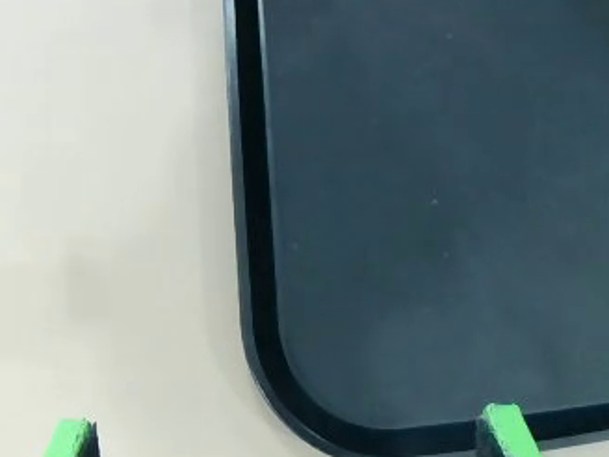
Prompt: At what distance from the camera does pixel [168, 106] appear?
Response: 28.4 cm.

Prompt: Work out which of pixel [186, 147] and pixel [494, 426] is closer to the camera.
Response: Pixel [494, 426].

Prompt: Looking at this photo, what's the depth of pixel [223, 264]?
Response: 27.4 cm.

Prompt: how far between pixel [223, 264] and pixel [186, 147]
Response: 5.2 cm.

Prompt: How far is pixel [466, 99] from where the picture was taken?
Response: 28.5 cm.

Prompt: Tell me if pixel [589, 21] is beyond 57 cm from the camera.
Response: No.

